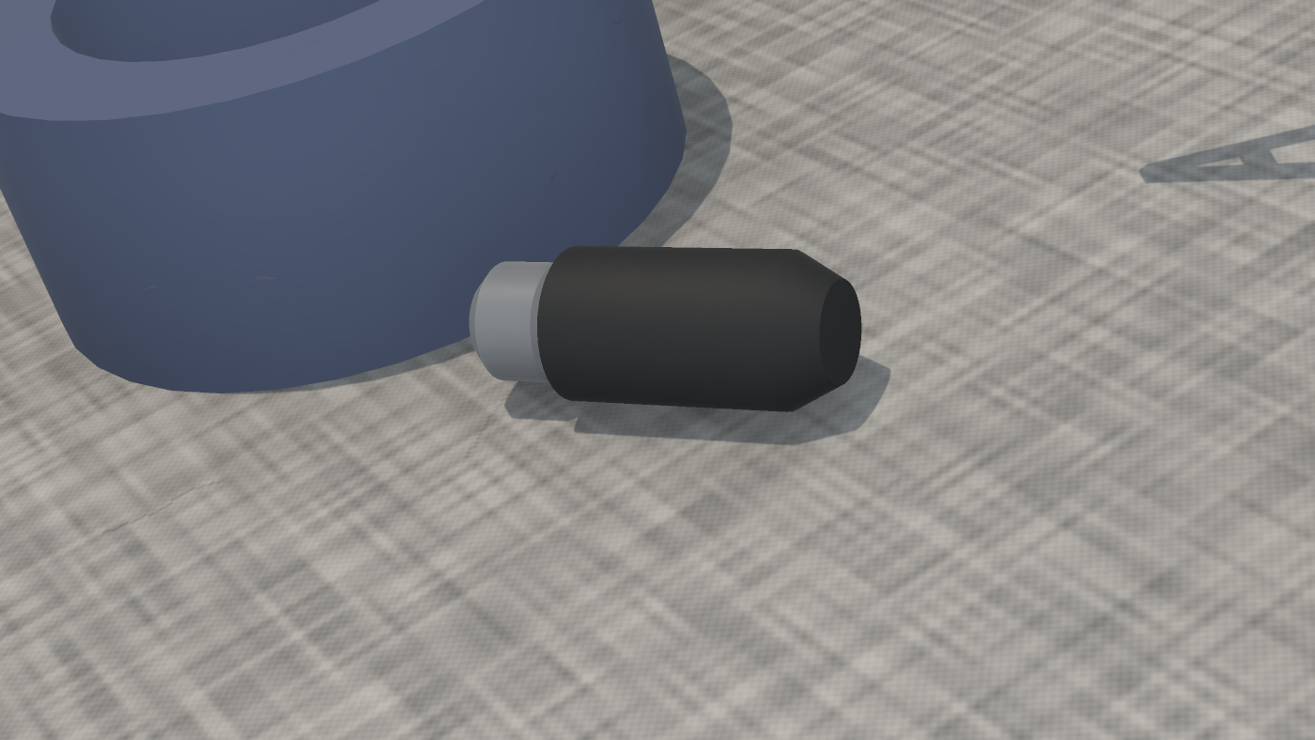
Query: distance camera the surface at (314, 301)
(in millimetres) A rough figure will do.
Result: 338 mm
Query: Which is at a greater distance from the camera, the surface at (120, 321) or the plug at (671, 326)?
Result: the surface at (120, 321)
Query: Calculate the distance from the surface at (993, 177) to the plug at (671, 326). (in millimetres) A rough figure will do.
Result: 71 mm
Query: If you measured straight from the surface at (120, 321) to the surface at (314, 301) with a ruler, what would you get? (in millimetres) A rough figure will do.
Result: 35 mm
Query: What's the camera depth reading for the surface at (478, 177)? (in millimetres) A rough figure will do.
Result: 336 mm
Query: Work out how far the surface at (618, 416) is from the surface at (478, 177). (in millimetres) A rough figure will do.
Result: 44 mm
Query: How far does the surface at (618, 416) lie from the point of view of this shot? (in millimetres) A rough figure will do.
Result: 318 mm
